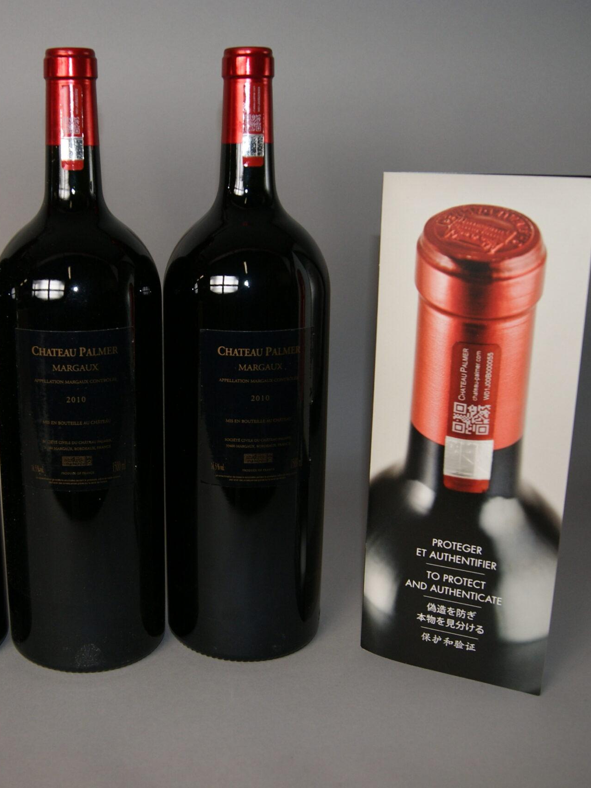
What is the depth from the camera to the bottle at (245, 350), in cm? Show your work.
Edges: (245, 46), (245, 659)
True span parallel to the image plane ≈ 37.4 cm
Apparent span = 659 - 46 = 613 px
Focal length ≈ 880 px
Distance = focal length * true span / apparent span = 880 * 37.4 / 613 = 53.7 cm
